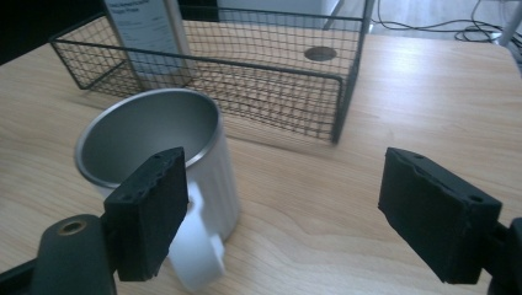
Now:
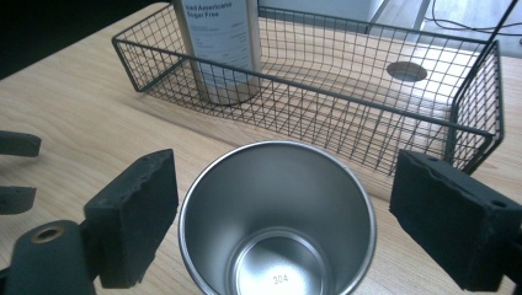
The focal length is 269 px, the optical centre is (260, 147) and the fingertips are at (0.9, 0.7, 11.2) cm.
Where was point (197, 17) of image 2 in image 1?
[120, 13]
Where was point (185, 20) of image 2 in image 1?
[111, 18]
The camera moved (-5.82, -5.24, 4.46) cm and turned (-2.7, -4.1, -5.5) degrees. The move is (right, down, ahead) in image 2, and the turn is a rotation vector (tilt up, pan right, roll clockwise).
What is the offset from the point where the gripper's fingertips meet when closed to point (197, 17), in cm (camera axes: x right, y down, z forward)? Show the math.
Match in image 1: (120, 13)
Lens distortion: small
Without the rotation = (120, 13) rotated by (2.7, 4.1, 5.5) degrees = (154, -10)
Disparity in x = 154 − 197 = -43 px
Pixels from centre = 154 − 260 = -106 px
Depth = (focal length × move right − pixels from centre × move ahead) / disparity = (269 × (-5.82) − (-106) × 4.46) / (-43) = (-1565.58 − (-472.76)) / (-43) = -1092.82 / (-43) = 25.4 cm
Right of the camera = (x − centre x) × depth / focal length = (197 − 260) × 25.4 / 269 = -5.9 cm
Down from the camera = (y − centre y) × depth / focal length = (17 − 147) × 25.4 / 269 = -12.3 cm
From the fingertips = (right, down, depth) − fingertips = (-5.9, -12.3, 25.4) − (0.9, 0.7, 11.2) = (-6.8, -13.0, 14.2) cm
If I closed now, would that point be between the fingertips? no
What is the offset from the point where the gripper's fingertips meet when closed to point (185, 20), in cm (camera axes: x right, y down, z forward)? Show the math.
Match in image 1: (111, 18)
Lens distortion: small
Without the rotation = (111, 18) rotated by (2.7, 4.1, 5.5) degrees = (145, -6)
Disparity in x = 145 − 185 = -40 px
Pixels from centre = 145 − 260 = -115 px
Depth = (focal length × move right − pixels from centre × move ahead) / disparity = (269 × (-5.82) − (-115) × 4.46) / (-40) = (-1565.58 − (-512.9)) / (-40) = -1052.68 / (-40) = 26.3 cm
Right of the camera = (x − centre x) × depth / focal length = (185 − 260) × 26.3 / 269 = -7.3 cm
Down from the camera = (y − centre y) × depth / focal length = (20 − 147) × 26.3 / 269 = -12.4 cm
From the fingertips = (right, down, depth) − fingertips = (-7.3, -12.4, 26.3) − (0.9, 0.7, 11.2) = (-8.2, -13.1, 15.1) cm
If I closed now, would that point be between the fingertips? no
